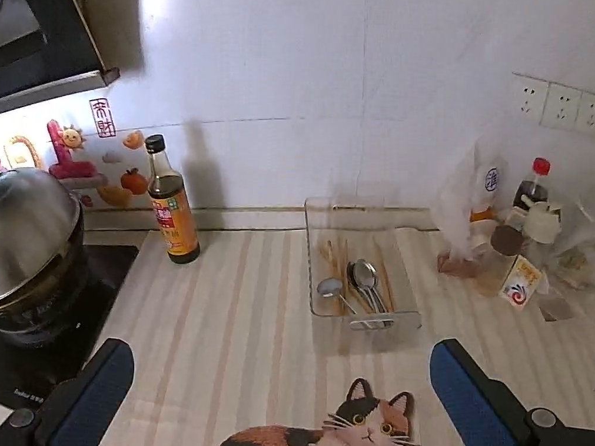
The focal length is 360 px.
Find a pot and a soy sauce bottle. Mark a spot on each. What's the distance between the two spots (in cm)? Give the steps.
Pot: at (12, 242), depth ~ 43.8 cm
Soy sauce bottle: at (172, 213), depth ~ 60.7 cm
Difference across the image ~ 22.4 cm
Depth difference = 60.7 - 43.8 = 16.9 cm
Straight-line distance = sqrt(difference across the image**2 + depth difference**2) = sqrt(22.4**2 + 16.9**2) = 28.1 cm
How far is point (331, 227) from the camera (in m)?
0.722
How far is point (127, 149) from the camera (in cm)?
65.7
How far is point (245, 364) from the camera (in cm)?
51.1
